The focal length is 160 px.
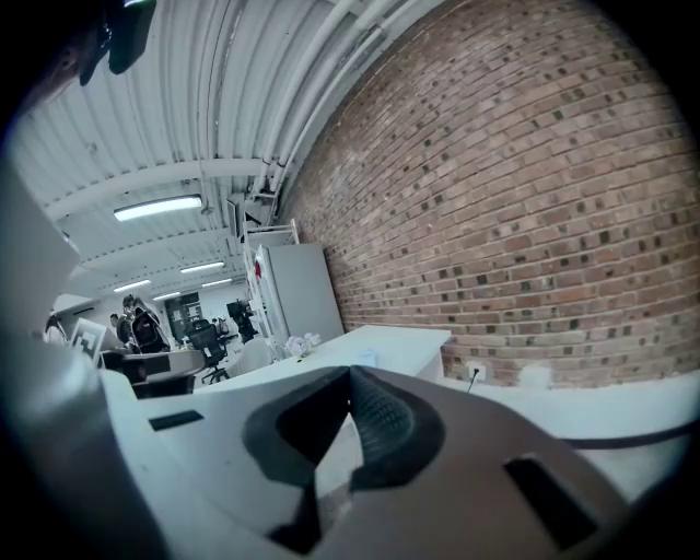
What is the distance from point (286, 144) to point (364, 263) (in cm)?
142.6

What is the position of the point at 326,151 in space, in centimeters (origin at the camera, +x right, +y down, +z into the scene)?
(-22.7, -120.9, 127.0)

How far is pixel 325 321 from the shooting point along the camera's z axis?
142.2 centimetres

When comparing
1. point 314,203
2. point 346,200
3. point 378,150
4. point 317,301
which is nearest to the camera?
point 378,150

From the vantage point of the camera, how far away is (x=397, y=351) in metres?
0.622

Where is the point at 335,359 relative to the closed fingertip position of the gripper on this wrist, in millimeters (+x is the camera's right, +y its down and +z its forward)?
(-65, 281, 589)

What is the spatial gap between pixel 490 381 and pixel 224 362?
145.34 inches

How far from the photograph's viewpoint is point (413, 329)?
794mm

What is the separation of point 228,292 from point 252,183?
385.0 cm

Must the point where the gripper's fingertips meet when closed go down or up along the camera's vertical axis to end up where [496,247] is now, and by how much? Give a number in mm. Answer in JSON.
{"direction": "up", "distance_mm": 203}

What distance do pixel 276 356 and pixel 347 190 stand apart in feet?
5.822

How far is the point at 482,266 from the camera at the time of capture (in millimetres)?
608

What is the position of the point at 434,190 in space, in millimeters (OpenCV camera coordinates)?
(405, -453, 695)

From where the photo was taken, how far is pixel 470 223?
0.609m

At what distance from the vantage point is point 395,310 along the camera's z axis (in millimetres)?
1067

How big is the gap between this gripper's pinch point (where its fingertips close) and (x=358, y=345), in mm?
740

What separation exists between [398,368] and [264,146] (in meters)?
2.521

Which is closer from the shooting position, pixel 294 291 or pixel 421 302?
pixel 421 302

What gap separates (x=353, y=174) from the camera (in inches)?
42.72

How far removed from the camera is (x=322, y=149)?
1307 mm

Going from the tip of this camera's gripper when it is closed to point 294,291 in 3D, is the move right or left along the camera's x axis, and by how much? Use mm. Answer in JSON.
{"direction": "left", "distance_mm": 453}

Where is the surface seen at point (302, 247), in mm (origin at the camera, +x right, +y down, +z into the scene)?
(-428, -317, 1399)

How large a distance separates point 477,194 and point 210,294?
606.2 centimetres

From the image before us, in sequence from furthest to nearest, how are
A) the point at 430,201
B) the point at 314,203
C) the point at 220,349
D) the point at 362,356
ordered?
the point at 220,349 → the point at 314,203 → the point at 430,201 → the point at 362,356

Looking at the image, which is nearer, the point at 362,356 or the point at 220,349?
the point at 362,356

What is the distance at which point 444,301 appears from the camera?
785 mm

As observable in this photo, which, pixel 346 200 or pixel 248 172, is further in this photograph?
pixel 248 172
